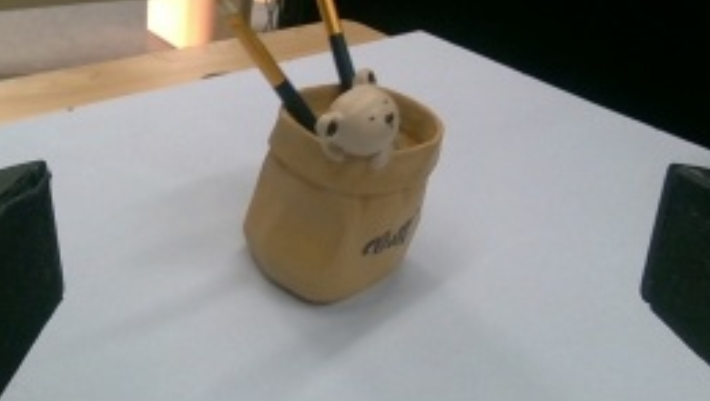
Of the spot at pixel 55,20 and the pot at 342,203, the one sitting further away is the spot at pixel 55,20.
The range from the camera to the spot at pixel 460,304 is 292 millimetres.
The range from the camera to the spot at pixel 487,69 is 578 millimetres.
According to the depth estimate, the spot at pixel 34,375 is 206 millimetres from the camera.
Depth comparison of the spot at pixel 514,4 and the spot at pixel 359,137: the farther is the spot at pixel 514,4.
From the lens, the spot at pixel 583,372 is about 273 millimetres away.
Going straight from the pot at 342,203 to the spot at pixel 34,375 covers 132 millimetres.
